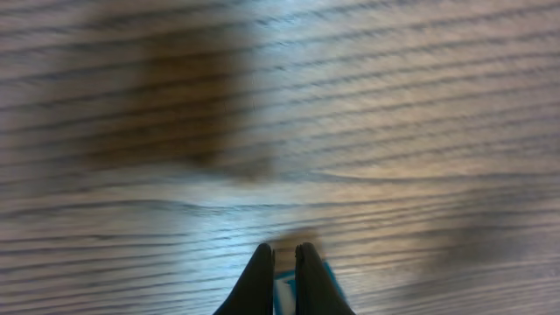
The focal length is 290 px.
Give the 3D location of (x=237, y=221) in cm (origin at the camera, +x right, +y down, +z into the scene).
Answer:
(-1.8, 2.7, 11.9)

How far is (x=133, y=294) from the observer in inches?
4.75

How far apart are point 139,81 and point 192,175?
0.04m

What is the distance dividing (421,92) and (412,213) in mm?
59

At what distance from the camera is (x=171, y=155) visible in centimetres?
10.4

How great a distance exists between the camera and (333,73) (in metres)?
0.11

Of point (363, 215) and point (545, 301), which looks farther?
point (545, 301)

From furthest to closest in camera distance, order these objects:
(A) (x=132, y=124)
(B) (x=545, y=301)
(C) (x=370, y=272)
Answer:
(B) (x=545, y=301) → (C) (x=370, y=272) → (A) (x=132, y=124)

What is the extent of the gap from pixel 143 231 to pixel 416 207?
12.3 cm

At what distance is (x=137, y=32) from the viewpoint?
0.289 feet

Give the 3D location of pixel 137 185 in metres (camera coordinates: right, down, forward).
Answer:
(-0.053, 0.010, 0.105)

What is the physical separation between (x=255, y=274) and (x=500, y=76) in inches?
5.12

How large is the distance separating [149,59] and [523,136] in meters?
0.17

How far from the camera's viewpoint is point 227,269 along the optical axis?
0.414 feet

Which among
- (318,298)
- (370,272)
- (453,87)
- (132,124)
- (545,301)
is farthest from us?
(545,301)

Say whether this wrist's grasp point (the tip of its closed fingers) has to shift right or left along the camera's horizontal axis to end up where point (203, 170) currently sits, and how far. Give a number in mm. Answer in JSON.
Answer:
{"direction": "left", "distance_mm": 29}

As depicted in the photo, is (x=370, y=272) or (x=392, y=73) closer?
(x=392, y=73)

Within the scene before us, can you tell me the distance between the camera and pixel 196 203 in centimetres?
11.2

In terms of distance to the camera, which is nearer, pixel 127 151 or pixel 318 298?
pixel 318 298

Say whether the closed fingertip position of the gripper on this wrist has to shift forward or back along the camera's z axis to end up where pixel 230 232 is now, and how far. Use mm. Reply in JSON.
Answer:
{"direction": "forward", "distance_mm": 25}

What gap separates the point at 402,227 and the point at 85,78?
0.473 feet

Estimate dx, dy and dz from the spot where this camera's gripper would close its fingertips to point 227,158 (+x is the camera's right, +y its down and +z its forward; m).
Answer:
(-0.020, -0.033, 0.013)

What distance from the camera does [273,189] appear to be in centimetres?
11.7

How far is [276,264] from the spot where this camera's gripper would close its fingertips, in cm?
3.9

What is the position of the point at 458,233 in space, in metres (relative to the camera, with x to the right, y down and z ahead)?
(0.094, 0.040, 0.149)

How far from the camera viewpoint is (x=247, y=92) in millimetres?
102

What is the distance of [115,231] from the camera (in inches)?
4.29
